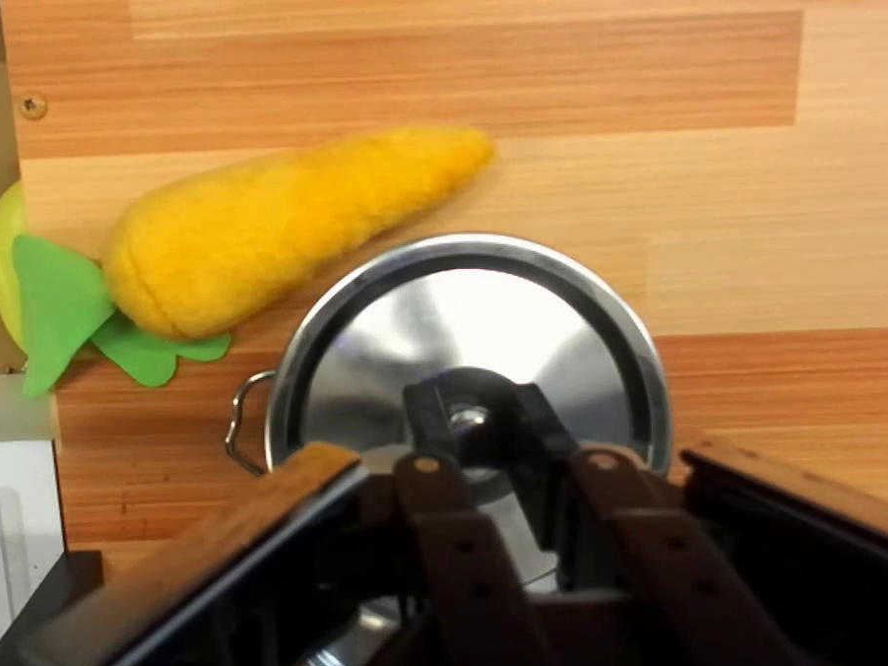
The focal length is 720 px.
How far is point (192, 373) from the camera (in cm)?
22.4
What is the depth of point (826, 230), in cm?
21.6
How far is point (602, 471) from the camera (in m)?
0.122
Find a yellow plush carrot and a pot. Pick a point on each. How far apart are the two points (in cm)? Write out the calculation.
Yellow plush carrot: pixel (229, 234), depth ≈ 18.3 cm
Pot: pixel (483, 301), depth ≈ 17.8 cm
Gap in the image plane ≈ 6.6 cm
Depth gap = 18.3 - 17.8 = 0.5 cm
Total distance = sqrt(gap in the image plane^2 + depth gap^2) = sqrt(6.6^2 + 0.5^2) = 6.6 cm
